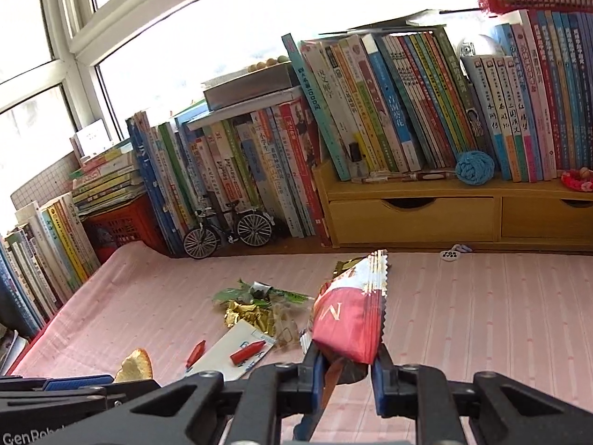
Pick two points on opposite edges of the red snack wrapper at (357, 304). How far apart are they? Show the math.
True size ≈ 2.7 cm
Edge pixels: (315, 300), (384, 308)
Size in the image = √((384 − 315)² + (308 − 300)²) = 69 px
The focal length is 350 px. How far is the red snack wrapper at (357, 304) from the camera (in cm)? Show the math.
Depth = focal length × true size / size in the image = 350 × 2.7 / 69 = 13.7 cm
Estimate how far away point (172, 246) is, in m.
0.632
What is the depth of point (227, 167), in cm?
54.3
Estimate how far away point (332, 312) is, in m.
0.129
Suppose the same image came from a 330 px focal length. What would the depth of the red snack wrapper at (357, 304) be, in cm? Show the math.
Depth = focal length × true size / size in the image = 330 × 2.7 / 69 = 12.9 cm
